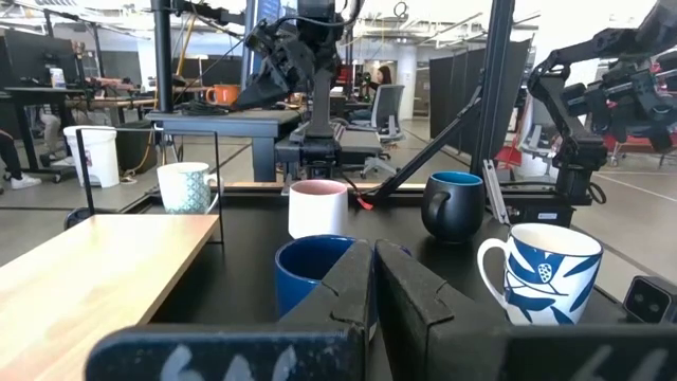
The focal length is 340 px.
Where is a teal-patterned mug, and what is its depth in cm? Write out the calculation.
Pixel: (184, 178)
Opposite edges: (161, 191), (208, 186)
Span in the image = √((208 − 161)² + (191 − 186)²) = 47 px
Physical span ≈ 7.8 cm
Distance = focal length × physical span ÷ span in the image = 340 × 7.8 ÷ 47 = 56.4 cm
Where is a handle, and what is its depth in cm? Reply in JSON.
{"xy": [492, 242], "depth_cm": 37.8}
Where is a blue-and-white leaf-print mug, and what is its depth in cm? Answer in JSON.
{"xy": [553, 254], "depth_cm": 31.3}
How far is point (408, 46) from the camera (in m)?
4.61
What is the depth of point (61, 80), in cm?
355.5
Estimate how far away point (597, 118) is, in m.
0.61
